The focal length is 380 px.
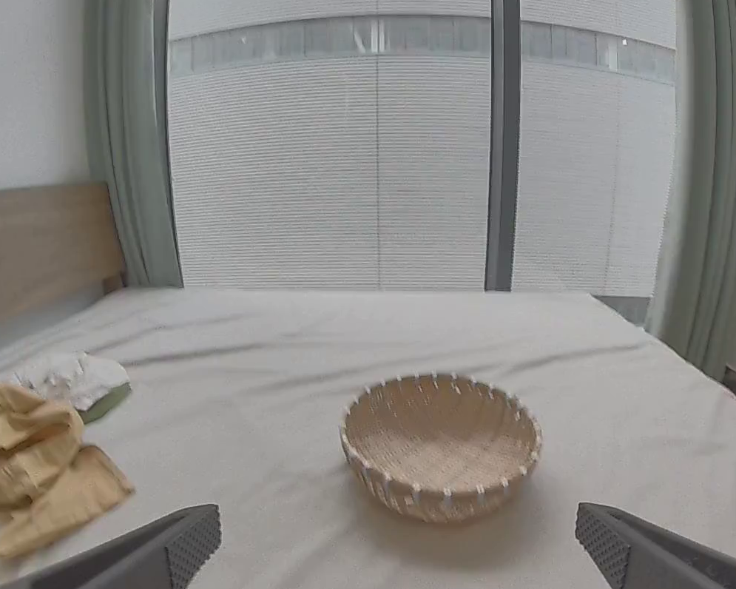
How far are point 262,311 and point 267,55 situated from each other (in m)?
1.031

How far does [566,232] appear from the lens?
54.96 inches

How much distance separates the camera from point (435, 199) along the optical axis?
1509 mm

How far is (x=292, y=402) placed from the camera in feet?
2.300

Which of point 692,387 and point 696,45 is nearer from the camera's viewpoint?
point 692,387

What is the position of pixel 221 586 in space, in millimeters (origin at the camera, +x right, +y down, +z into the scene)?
(-165, 312, 337)

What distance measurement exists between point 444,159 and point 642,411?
1170 mm

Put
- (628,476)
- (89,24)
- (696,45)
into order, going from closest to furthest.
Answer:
(628,476)
(696,45)
(89,24)

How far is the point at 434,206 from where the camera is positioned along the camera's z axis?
151.6cm

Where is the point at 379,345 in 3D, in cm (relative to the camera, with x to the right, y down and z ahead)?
(2.7, 12.7, 94.6)

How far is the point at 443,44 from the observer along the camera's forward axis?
4.418 ft

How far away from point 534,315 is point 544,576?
0.927 m

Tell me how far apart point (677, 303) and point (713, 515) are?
4.153ft

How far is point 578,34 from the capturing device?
47.05 inches

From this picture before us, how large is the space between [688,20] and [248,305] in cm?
200.0

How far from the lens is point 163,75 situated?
141.8 cm

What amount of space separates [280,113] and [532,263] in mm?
1169

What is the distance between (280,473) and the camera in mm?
515

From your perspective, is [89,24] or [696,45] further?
[89,24]

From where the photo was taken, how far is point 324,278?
5.229 ft

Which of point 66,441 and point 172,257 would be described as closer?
point 66,441

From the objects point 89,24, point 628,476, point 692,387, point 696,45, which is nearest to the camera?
point 628,476

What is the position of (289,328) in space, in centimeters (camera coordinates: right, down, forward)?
(-22.3, 9.6, 107.8)
